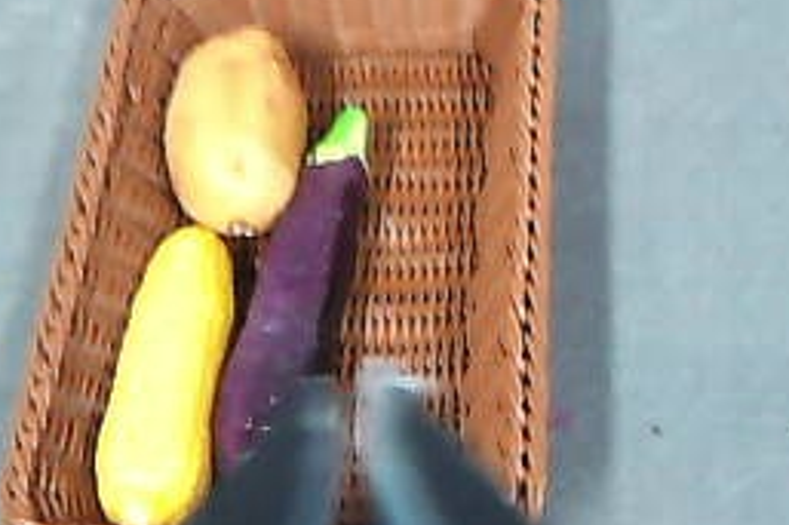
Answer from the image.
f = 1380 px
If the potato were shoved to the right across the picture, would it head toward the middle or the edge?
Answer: the middle
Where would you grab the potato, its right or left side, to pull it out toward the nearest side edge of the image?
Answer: left
